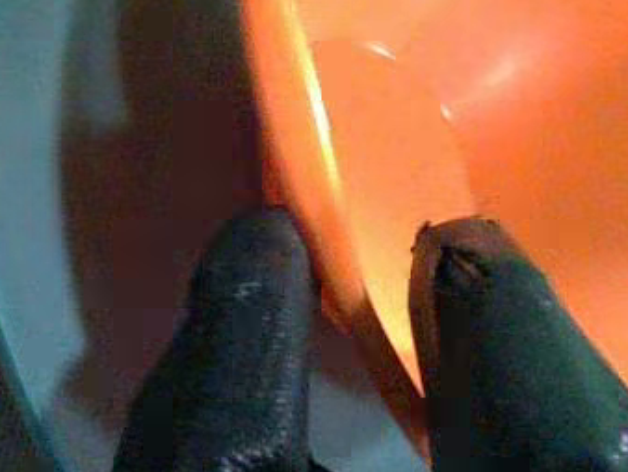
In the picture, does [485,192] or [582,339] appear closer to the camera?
[582,339]

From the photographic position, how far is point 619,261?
219 millimetres

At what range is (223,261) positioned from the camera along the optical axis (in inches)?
3.13

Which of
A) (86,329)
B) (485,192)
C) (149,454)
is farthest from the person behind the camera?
(485,192)

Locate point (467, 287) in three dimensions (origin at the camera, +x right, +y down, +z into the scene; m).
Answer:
(0.016, 0.005, 0.079)

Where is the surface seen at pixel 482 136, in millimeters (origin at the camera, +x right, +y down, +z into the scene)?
(49, -29, 222)

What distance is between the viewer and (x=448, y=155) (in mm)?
210

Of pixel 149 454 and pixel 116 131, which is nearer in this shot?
pixel 149 454

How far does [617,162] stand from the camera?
22.1cm

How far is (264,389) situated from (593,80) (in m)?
0.19

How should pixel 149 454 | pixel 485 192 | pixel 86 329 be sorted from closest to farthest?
pixel 149 454 < pixel 86 329 < pixel 485 192

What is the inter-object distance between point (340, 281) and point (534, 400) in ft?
0.10

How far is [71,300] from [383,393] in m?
0.04

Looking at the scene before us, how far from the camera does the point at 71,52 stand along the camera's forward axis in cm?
11.6

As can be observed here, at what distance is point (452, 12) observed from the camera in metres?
0.21

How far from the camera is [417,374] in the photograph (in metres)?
0.09

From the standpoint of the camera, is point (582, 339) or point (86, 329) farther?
point (86, 329)

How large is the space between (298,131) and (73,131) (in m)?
0.04

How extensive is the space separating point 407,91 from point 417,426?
13.0 centimetres

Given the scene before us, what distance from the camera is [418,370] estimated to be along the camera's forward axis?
8.8cm

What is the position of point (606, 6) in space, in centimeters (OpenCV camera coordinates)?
(8.5, -6.7, 21.7)

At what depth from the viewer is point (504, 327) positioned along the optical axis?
0.237 feet
